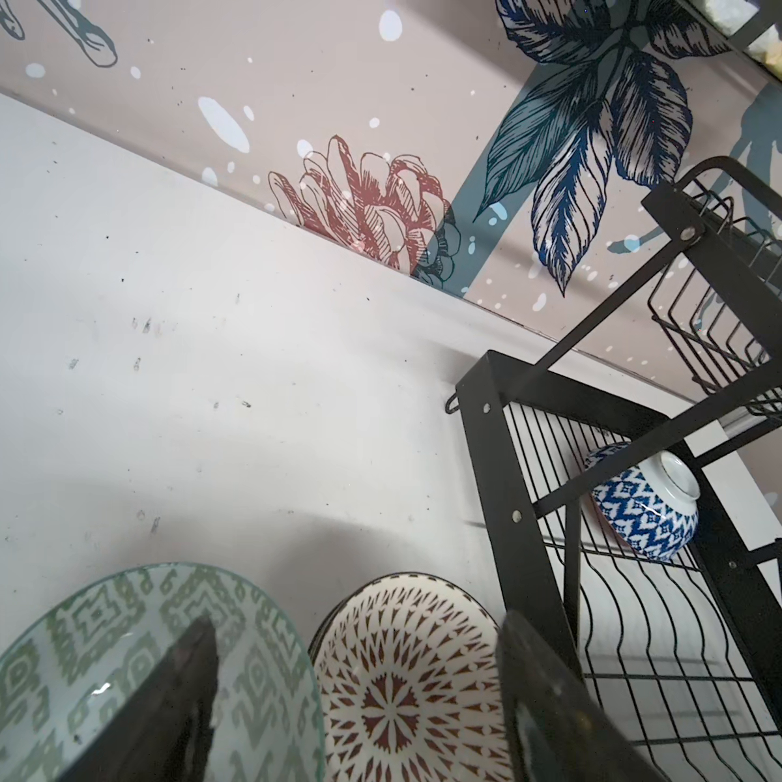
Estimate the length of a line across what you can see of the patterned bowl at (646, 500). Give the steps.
Actual size ≈ 8.8 cm
Opposite edges: (617, 532), (698, 486)
Size in pixels = √((698 − 617)² + (532 − 486)²) = 93 px
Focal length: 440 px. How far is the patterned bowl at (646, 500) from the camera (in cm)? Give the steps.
Depth = focal length × actual size ÷ size in pixels = 440 × 8.8 ÷ 93 = 41.6 cm
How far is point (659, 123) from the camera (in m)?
0.49
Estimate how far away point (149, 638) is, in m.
0.19
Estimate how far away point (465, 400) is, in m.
0.42
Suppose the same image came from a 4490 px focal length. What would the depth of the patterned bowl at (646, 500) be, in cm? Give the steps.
Depth = focal length × actual size ÷ size in pixels = 4490 × 8.8 ÷ 93 = 424.9 cm
